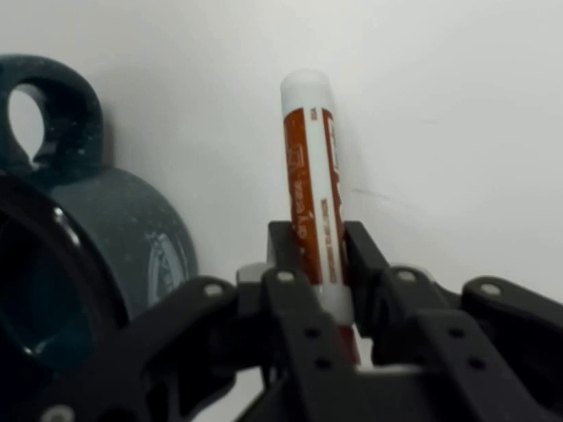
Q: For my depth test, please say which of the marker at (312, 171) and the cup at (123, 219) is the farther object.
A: The marker.
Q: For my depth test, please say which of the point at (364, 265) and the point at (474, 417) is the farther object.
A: The point at (364, 265).
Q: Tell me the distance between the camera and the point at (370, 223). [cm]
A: 20.2 centimeters.
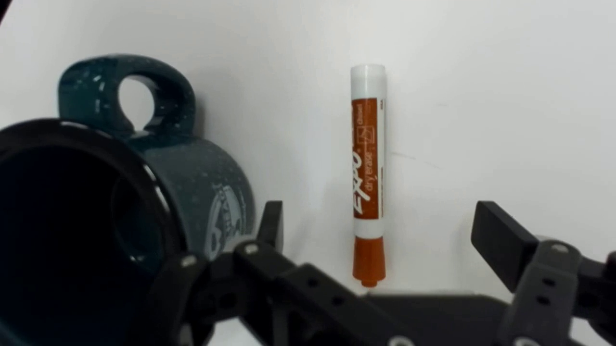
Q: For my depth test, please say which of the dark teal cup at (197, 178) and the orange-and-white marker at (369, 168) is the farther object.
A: The orange-and-white marker.
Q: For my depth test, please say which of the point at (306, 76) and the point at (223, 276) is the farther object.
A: The point at (306, 76).
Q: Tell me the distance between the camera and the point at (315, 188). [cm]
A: 20.6 centimeters.
